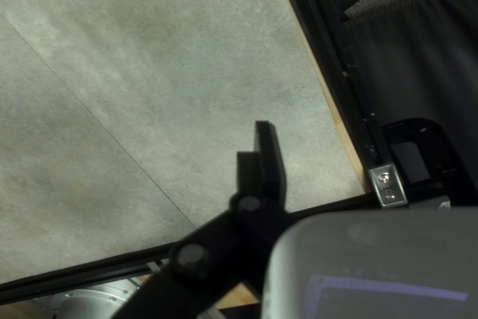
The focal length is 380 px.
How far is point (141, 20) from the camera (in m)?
0.236
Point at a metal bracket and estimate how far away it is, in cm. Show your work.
Pixel: (385, 178)
Opposite edges: (375, 191), (400, 182)
Size in the image = √((400 − 375)² + (191 − 182)²) = 27 px
Real size ≈ 2.0 cm
Distance from the camera = focal length × real size ÷ size in the image = 380 × 2.0 ÷ 27 = 28.1 cm
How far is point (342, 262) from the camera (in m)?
0.073
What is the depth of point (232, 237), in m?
0.107
